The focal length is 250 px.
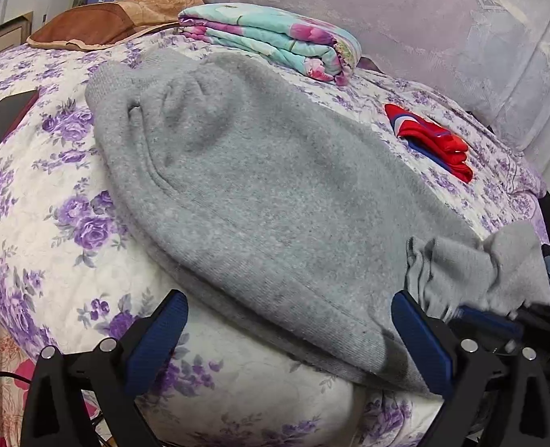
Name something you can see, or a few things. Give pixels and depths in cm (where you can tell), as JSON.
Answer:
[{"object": "pale curtain", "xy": [452, 20]}, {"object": "bed", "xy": [41, 210]}, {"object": "folded red garment", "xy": [432, 141], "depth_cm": 41.2}, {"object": "brown pillow", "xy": [105, 24]}]

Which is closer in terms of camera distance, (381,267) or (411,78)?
(381,267)

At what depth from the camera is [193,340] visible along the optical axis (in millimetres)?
99

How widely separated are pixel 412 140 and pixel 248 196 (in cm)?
43.3

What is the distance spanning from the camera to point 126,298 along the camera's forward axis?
0.326 feet

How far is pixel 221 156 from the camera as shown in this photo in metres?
0.139

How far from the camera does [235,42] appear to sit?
44.5 centimetres

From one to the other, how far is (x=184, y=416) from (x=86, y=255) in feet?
0.298

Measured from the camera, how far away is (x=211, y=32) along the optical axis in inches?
17.27

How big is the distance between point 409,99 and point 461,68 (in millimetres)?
273

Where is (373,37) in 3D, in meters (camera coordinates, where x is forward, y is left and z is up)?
(0.645, -0.339, 0.663)

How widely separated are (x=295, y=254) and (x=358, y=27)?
91.4cm

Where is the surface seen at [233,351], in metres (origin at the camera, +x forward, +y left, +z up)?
(0.102, 0.020, -0.058)

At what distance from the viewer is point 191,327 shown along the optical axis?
0.102 meters

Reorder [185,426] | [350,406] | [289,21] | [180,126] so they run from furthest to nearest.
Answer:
[289,21] > [180,126] > [350,406] > [185,426]

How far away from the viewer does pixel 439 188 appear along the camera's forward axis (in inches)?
13.52

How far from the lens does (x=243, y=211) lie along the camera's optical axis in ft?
0.416

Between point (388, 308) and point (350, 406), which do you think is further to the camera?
point (388, 308)
